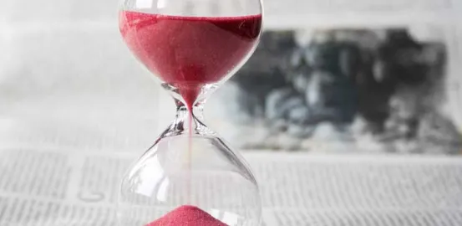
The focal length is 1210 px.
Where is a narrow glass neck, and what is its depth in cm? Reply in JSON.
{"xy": [188, 120], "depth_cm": 48.3}
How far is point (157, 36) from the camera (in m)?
0.45
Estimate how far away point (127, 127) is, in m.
0.72
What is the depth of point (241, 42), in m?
0.46
